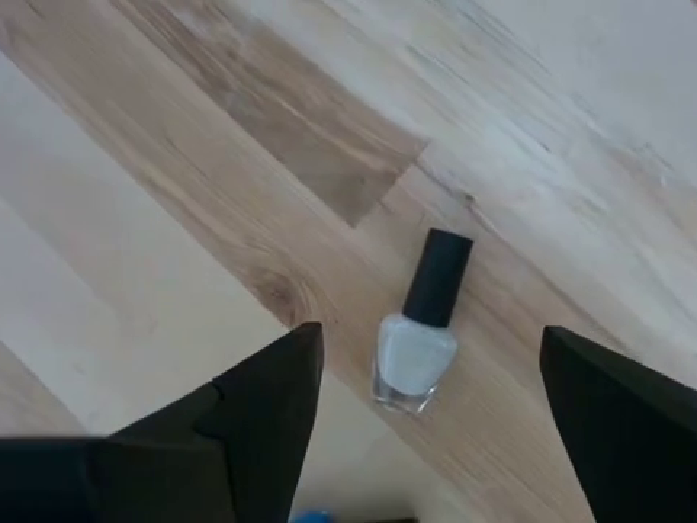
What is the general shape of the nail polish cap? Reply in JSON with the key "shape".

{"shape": "cylinder"}

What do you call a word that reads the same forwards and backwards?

A palindrome

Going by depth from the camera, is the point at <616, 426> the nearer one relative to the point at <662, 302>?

yes

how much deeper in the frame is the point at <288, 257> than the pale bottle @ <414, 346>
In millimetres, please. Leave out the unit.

24

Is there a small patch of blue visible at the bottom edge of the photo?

Yes, there is.

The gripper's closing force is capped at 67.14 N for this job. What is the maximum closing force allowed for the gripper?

67.14 N

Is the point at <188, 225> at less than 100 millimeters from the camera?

no

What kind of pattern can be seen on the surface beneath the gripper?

Wood grain in planks

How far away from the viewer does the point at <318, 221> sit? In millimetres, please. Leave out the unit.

174

